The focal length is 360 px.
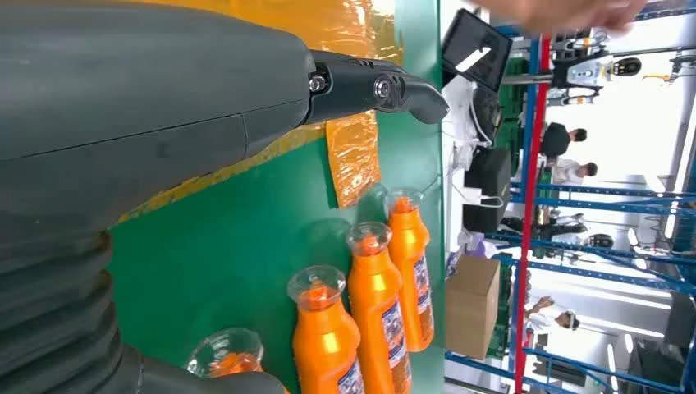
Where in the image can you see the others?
(374, 303)

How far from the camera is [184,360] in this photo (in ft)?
0.94

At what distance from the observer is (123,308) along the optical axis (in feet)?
0.79

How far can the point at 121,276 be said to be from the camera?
0.24 m
